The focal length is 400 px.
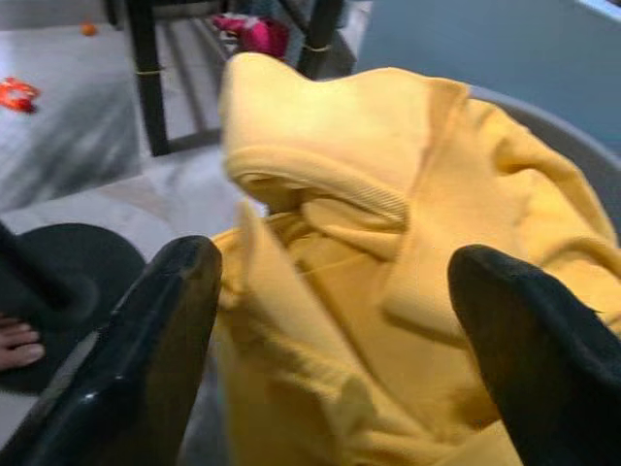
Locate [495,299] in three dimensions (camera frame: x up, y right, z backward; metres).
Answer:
(-0.014, 0.038, -0.082)

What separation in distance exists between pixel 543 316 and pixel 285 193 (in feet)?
0.41

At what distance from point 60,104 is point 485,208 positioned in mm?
1001

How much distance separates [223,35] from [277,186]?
3.486ft

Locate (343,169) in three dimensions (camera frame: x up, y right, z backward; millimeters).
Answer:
(26, 12, -162)

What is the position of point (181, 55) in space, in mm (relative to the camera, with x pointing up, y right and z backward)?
(456, -336, -1006)

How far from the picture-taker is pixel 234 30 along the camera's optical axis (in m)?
1.06

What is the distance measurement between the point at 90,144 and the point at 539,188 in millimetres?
908

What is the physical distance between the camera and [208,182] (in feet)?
2.96

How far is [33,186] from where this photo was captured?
81.1 centimetres

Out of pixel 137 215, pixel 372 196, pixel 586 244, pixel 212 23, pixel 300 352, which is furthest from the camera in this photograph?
pixel 212 23

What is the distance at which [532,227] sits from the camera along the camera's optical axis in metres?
0.21

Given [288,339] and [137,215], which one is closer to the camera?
[288,339]

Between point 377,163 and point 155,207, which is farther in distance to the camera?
point 155,207

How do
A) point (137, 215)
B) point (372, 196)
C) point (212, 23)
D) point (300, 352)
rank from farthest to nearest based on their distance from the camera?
point (212, 23) > point (137, 215) > point (372, 196) > point (300, 352)

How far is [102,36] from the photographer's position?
0.97 meters

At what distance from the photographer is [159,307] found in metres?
0.07

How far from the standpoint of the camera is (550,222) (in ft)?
0.71

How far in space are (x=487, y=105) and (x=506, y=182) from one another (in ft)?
0.17

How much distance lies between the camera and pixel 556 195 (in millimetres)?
233

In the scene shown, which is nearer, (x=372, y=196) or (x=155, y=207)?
(x=372, y=196)

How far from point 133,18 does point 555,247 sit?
0.62 meters

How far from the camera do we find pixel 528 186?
228 mm
